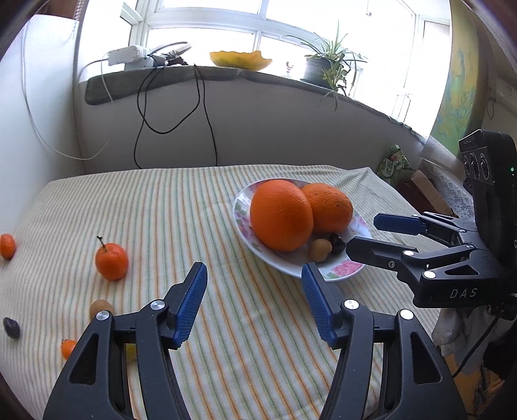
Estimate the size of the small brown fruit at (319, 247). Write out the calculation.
Real span ≈ 2.5 cm
Edges: (319, 238), (319, 262)
Span in the image = 262 - 238 = 24 px
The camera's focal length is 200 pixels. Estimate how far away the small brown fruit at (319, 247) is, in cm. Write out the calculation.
Distance = focal length * real span / span in the image = 200 * 2.5 / 24 = 20.8 cm
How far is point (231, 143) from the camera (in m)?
0.548
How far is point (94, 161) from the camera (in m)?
0.413
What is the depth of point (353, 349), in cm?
4.9
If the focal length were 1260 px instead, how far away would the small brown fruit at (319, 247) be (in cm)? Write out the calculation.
Distance = focal length * real span / span in the image = 1260 * 2.5 / 24 = 131.2 cm
